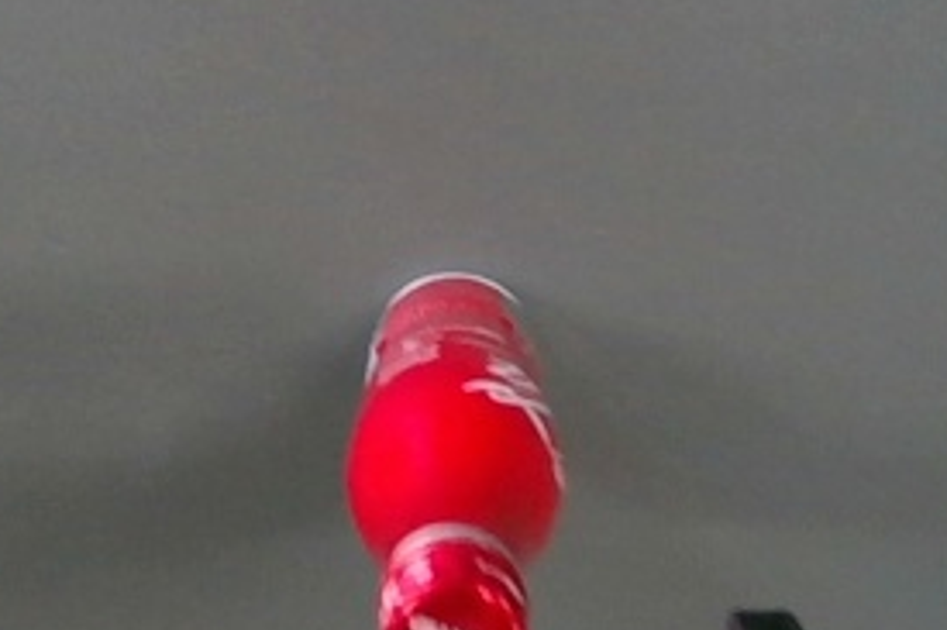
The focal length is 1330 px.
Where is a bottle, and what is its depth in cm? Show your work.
Location: (452, 473)
Opposite edges: (349, 488), (559, 488)
Apparent size = 559 − 349 = 210 px
True size ≈ 4.5 cm
Depth = focal length × true size ÷ apparent size = 1330 × 4.5 ÷ 210 = 28.5 cm
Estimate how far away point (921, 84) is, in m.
0.401
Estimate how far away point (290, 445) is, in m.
0.422
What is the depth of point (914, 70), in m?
0.401
